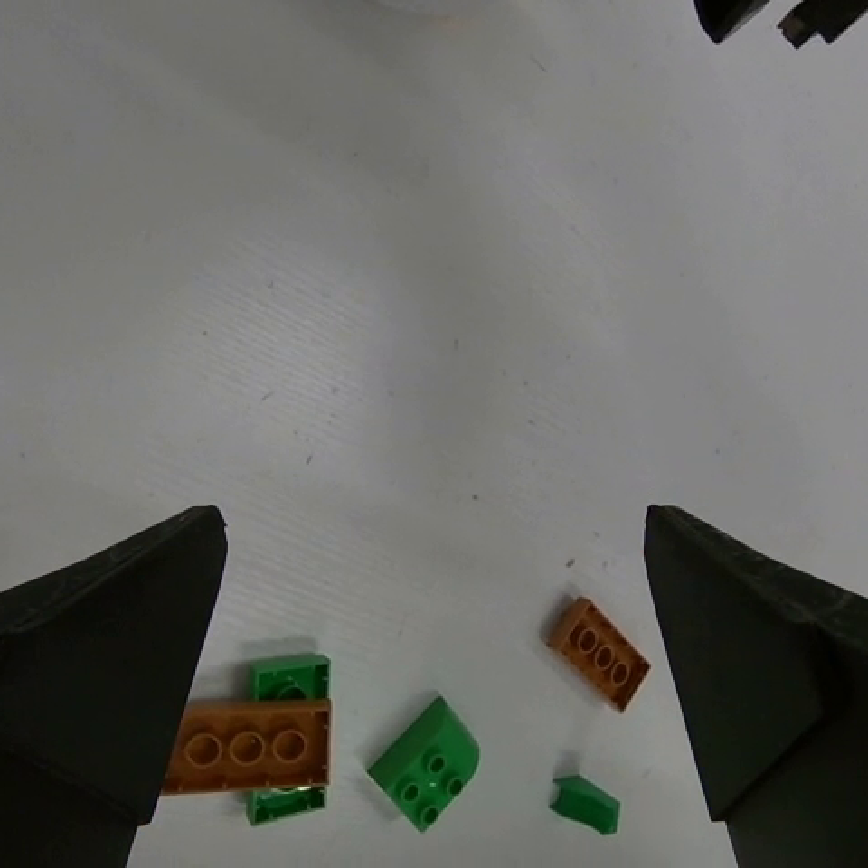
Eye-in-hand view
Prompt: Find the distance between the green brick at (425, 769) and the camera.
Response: 313 millimeters

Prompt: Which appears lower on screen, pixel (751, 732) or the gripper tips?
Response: Pixel (751, 732)

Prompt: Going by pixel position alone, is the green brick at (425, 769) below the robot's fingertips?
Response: Yes

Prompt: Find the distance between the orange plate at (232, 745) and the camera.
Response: 268 millimeters

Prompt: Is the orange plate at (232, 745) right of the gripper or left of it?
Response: Left

